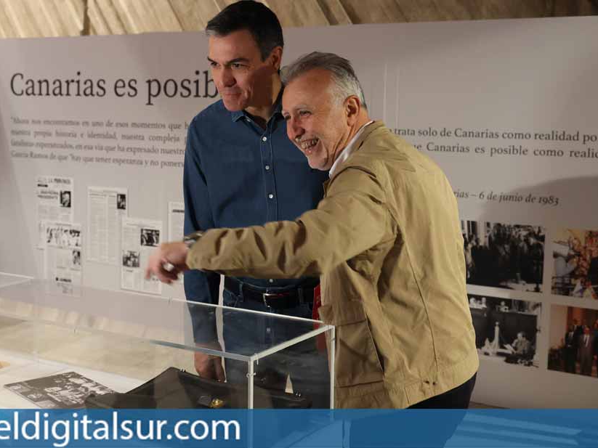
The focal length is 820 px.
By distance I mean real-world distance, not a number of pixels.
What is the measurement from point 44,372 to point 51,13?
506 centimetres

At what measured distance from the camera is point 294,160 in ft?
8.34

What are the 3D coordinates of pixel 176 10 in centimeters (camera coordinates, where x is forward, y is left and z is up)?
(605, 90, 158)

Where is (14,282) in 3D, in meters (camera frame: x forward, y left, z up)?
(2.48, 0.87, -0.18)

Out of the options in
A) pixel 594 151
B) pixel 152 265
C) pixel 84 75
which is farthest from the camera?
pixel 84 75

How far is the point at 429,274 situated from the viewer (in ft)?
5.69

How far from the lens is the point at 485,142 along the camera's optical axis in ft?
14.3

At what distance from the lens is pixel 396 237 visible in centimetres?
167

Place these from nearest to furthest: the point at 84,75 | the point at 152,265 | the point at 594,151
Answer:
the point at 152,265, the point at 594,151, the point at 84,75

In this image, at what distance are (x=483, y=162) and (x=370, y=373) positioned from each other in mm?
2814

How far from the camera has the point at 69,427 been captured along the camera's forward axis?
73.6 inches

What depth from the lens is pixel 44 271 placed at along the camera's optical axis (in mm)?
5989

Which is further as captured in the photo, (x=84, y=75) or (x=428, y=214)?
(x=84, y=75)

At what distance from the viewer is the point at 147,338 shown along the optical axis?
1793 mm

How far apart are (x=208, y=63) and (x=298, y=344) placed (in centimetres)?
363

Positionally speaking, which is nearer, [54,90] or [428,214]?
[428,214]

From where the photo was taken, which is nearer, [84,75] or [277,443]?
[277,443]

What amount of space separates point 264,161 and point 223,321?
0.75 meters

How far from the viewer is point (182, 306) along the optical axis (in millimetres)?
2186

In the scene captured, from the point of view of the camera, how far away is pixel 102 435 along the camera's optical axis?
70.8 inches

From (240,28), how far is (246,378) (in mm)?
1257

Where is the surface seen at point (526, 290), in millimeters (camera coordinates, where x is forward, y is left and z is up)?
(4330, -1174, -342)

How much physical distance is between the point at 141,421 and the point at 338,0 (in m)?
4.22
